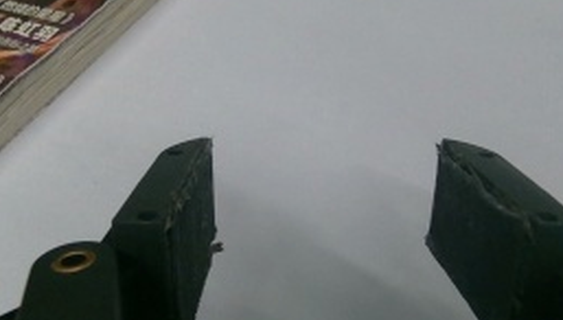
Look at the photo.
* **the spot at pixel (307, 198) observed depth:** 13 cm
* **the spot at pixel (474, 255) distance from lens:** 8 cm
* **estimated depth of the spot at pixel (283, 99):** 16 cm
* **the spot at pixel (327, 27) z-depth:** 18 cm
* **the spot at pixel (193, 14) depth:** 18 cm
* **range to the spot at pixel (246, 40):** 17 cm
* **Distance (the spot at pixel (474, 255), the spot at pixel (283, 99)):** 9 cm
